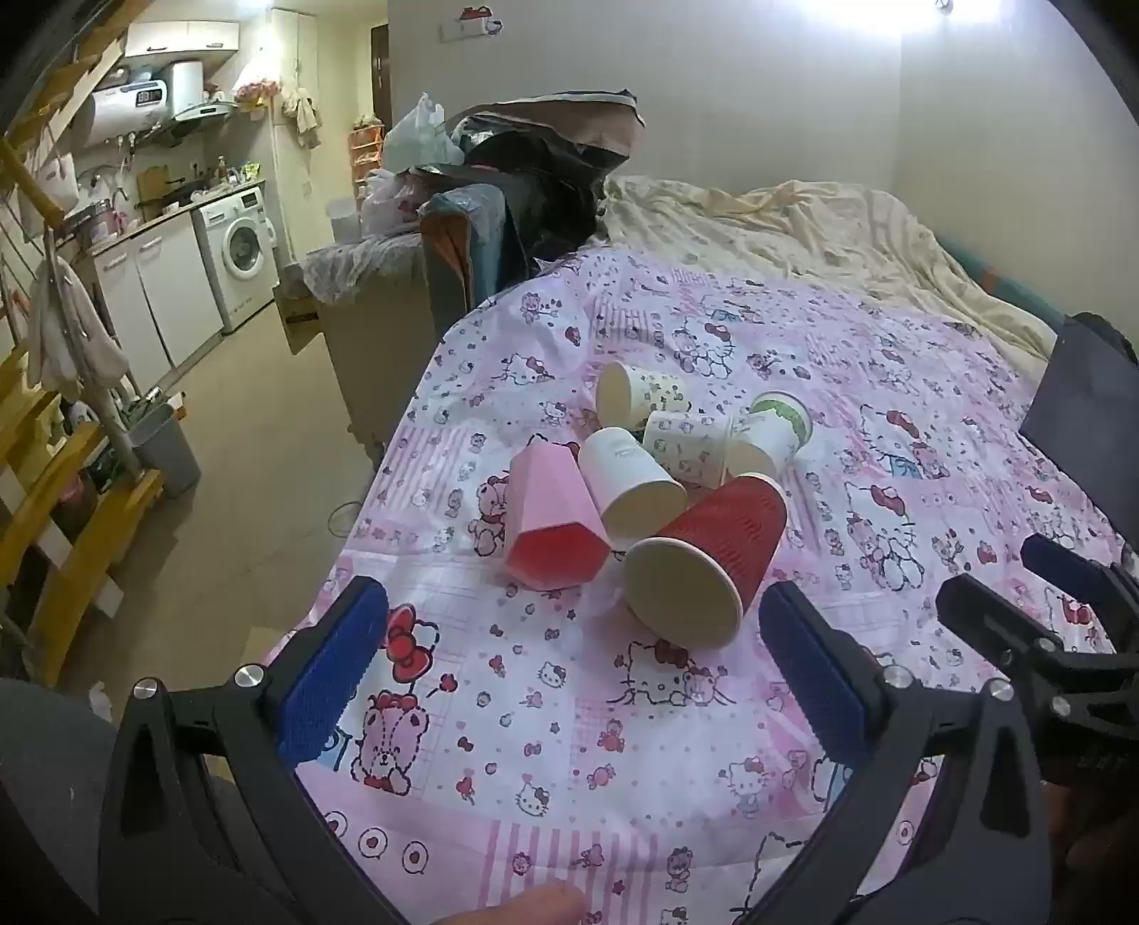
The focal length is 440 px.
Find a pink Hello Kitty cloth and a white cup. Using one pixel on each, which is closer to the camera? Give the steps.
Pink Hello Kitty cloth: pixel (520, 736), depth ≈ 20.4 cm
White cup: pixel (690, 445), depth ≈ 35.0 cm
Depths: 20.4 < 35.0
Closer to the camera: pink Hello Kitty cloth
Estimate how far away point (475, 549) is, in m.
0.312
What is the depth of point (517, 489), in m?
0.300
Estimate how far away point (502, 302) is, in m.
0.530
